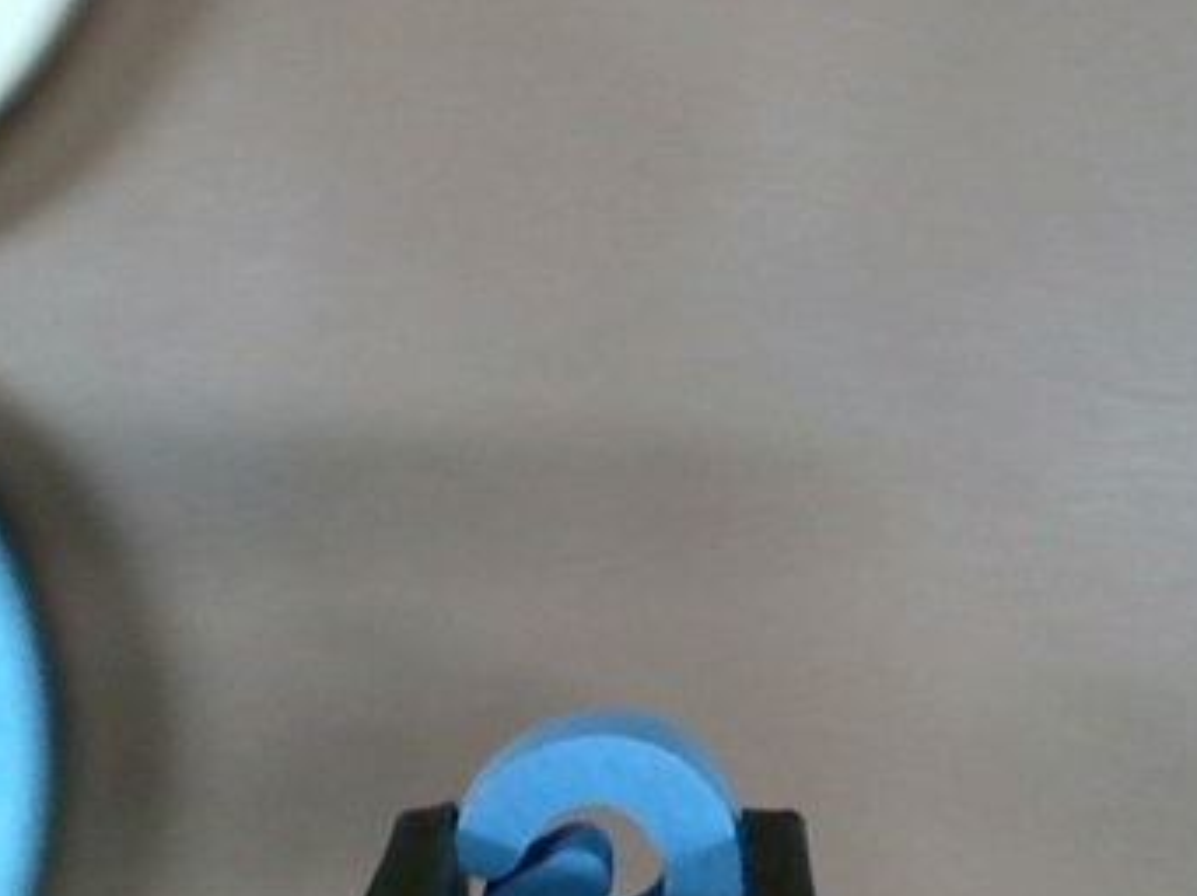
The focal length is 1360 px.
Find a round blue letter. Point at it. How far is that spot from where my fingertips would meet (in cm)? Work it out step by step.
Where the fingertips would meet: at (600, 880), depth ≈ 16.4 cm
Round blue letter: at (603, 866), depth ≈ 14.6 cm
Forward = object depth - fingertip depth = 14.6 - 16.4 = -1.8 cm
Right of the fingertips ≈ 0.2 cm
Down from the fingertips ≈ -0.8 cm
Distance = √(forward² + right² + down²) = √((-1.8)² + 0.2² + (-0.8)²) = 2.0 cm
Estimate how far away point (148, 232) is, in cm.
30.5
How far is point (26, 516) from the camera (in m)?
0.304
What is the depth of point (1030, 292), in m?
0.287
